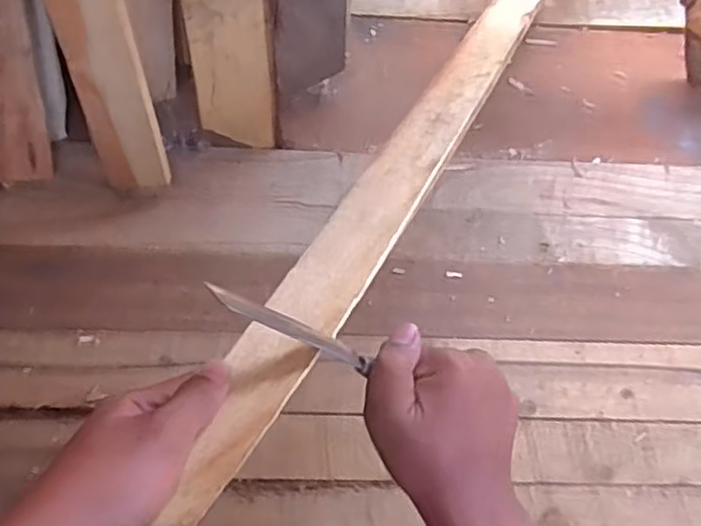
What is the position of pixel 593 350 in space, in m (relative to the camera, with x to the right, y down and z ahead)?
(0.217, 0.079, 0.666)

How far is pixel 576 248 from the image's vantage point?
72.1 centimetres

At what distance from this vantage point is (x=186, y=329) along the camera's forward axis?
591mm

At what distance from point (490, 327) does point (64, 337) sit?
386 millimetres

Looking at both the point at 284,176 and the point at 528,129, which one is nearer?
the point at 284,176

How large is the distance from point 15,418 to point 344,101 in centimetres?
46.0

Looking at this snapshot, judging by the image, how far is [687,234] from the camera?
75.3 cm

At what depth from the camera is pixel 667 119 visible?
2.697 feet

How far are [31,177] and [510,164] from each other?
49.0cm

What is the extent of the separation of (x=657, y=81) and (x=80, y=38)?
2.149 ft

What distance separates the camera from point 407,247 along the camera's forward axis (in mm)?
673

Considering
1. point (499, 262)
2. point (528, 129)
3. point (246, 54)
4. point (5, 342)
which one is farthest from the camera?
point (528, 129)

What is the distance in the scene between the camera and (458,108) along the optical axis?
59.8 cm

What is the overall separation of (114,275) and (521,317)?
1.241ft

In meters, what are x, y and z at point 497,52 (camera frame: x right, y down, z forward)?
(0.141, -0.207, 0.686)

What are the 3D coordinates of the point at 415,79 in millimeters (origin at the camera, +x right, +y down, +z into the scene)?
(70, -207, 775)

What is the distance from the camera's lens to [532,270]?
2.269 ft

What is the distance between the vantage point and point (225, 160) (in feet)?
2.245

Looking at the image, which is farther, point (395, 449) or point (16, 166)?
point (16, 166)

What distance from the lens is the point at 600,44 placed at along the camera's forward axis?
2.810 feet

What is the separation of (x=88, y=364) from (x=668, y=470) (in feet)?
1.646

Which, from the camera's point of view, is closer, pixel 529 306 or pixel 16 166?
pixel 16 166

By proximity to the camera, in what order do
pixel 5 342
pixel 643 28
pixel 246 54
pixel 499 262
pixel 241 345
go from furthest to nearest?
pixel 643 28
pixel 499 262
pixel 246 54
pixel 5 342
pixel 241 345
